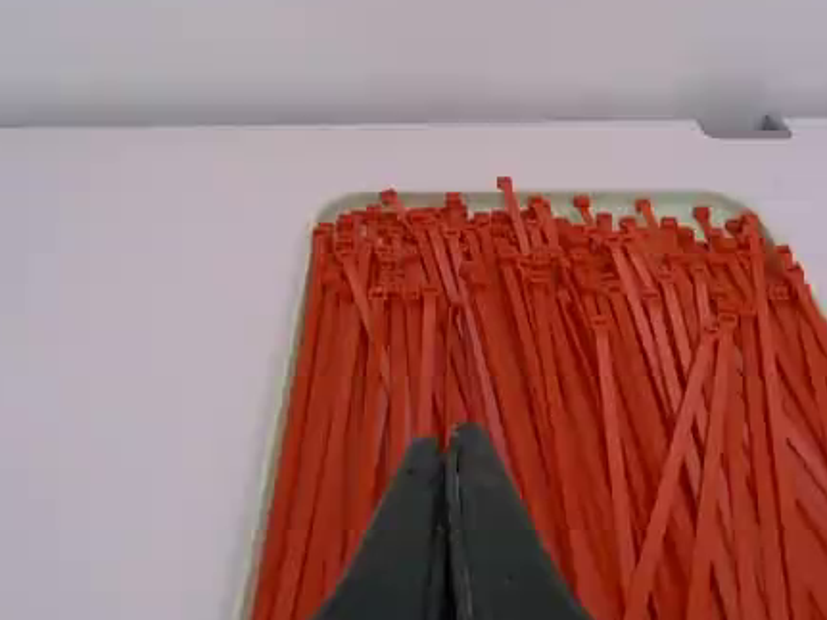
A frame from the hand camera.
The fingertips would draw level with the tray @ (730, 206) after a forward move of 13.4 in.
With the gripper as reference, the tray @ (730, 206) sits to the right.
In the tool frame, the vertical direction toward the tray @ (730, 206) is down.
